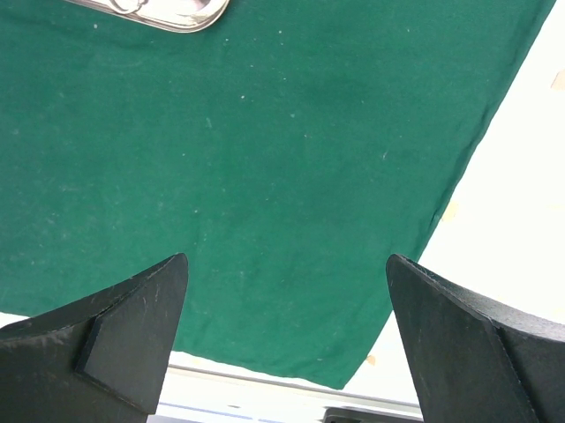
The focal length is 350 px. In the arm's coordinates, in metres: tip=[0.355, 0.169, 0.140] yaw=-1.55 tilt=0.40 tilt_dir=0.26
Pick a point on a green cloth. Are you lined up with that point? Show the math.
Green cloth: at (289, 144)
Spot straight below the gripper: (304, 163)
Offset right in the image ≈ -0.011 m
Offset up in the image ≈ 0.014 m
Image right, in the arm's axes = (cos(yaw), sin(yaw)) = (cos(-1.55), sin(-1.55)) = (0.021, -1.000)
Image up, in the arm's axes = (-sin(yaw), cos(yaw)) = (1.000, 0.021)
Move = offset right × image right + offset up × image up = -0.011 × (0.021, -1.000) + 0.014 × (1.000, 0.021) = (0.014, 0.011) m
Target = tip + move = (0.355, 0.169) + (0.014, 0.011) = (0.369, 0.180) m
Distance to move = √(0.014² + 0.011²) = 0.018 m
Lined up (within 0.02 m)? 0.018 < 0.02, so yes
